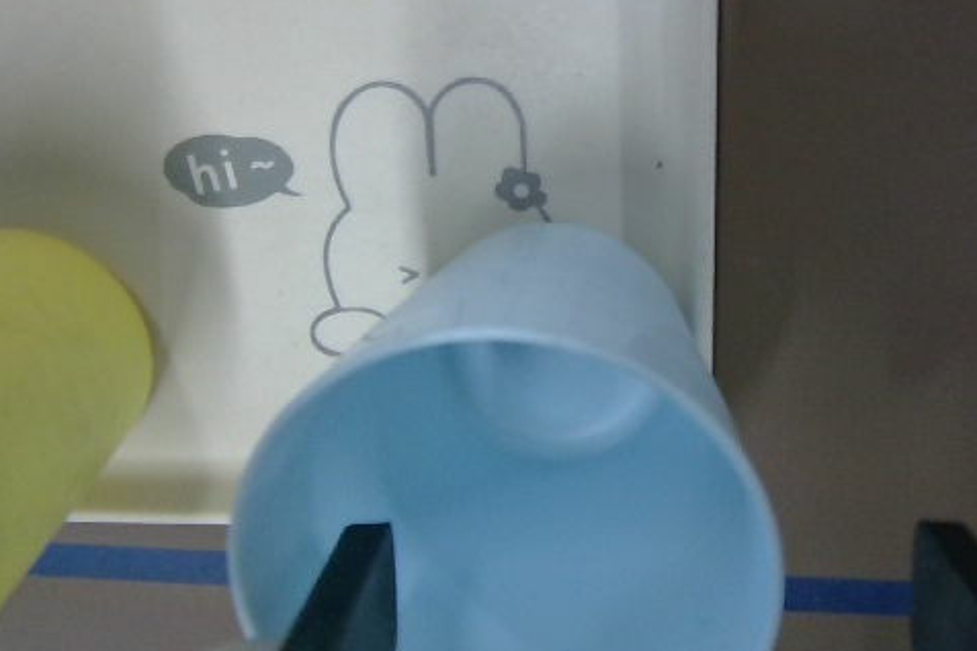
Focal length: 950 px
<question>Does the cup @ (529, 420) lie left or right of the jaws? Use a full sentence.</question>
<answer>Measured against the claw, the cup @ (529, 420) lies left.</answer>
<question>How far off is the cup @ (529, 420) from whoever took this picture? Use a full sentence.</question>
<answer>Relative to the camera, the cup @ (529, 420) sits at a depth of 8.4 inches.</answer>
